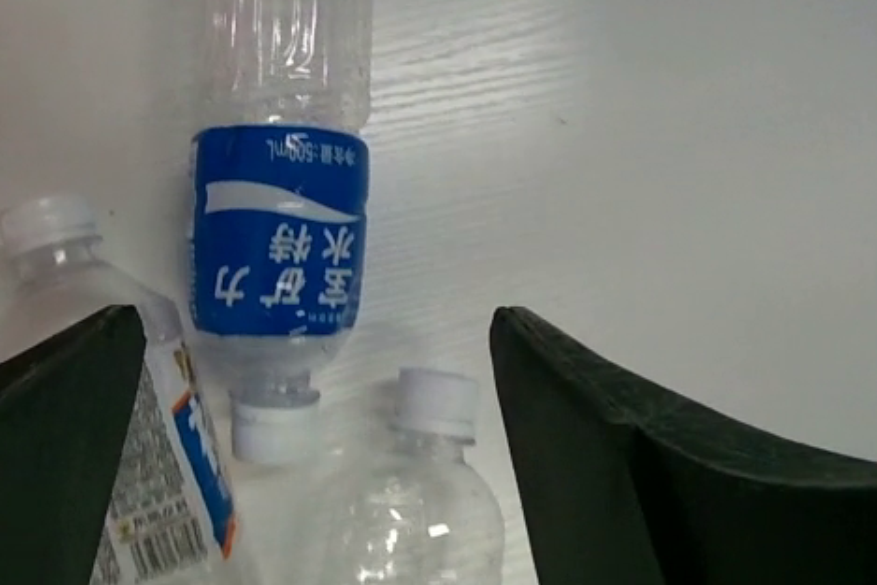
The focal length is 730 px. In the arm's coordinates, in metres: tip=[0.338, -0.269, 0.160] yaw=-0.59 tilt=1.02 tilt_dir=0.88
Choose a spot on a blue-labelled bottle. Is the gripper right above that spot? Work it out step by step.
Blue-labelled bottle: at (281, 159)
Where the gripper would land: (281, 325)
Gap right in the image ≈ 0.000 m
Gap up in the image ≈ 0.053 m
Image right, in the arm's axes = (cos(yaw), sin(yaw)) = (cos(-0.59), sin(-0.59)) = (0.831, -0.556)
Image up, in the arm's axes = (-sin(yaw), cos(yaw)) = (0.556, 0.831)
Move = gap right × image right + gap up × image up = 0.000 × (0.831, -0.556) + 0.053 × (0.556, 0.831) = (0.029, 0.044) m
Goal = tip + move = (0.338, -0.269) + (0.029, 0.044) = (0.367, -0.225) m
Length of the move = √(0.029² + 0.044²) = 0.053 m
Lined up (within 0.02 m)? 0.053 ≥ 0.02, so no
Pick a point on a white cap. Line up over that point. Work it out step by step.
White cap: at (434, 399)
Where the gripper would land: (281, 325)
Gap right in the image ≈ 0.056 m
Gap up in the image ≈ -0.025 m
Image right, in the arm's axes = (cos(yaw), sin(yaw)) = (cos(-0.59), sin(-0.59)) = (0.831, -0.556)
Image up, in the arm's axes = (-sin(yaw), cos(yaw)) = (0.556, 0.831)
Move = gap right × image right + gap up × image up = 0.056 × (0.831, -0.556) + (-0.025) × (0.556, 0.831) = (0.033, -0.052) m
Goal = tip + move = (0.338, -0.269) + (0.033, -0.052) = (0.371, -0.321) m
Length of the move = √(0.033² + (-0.052)²) = 0.062 m
Lined up before moving (within 0.02 m)? 0.062 ≥ 0.02, so no
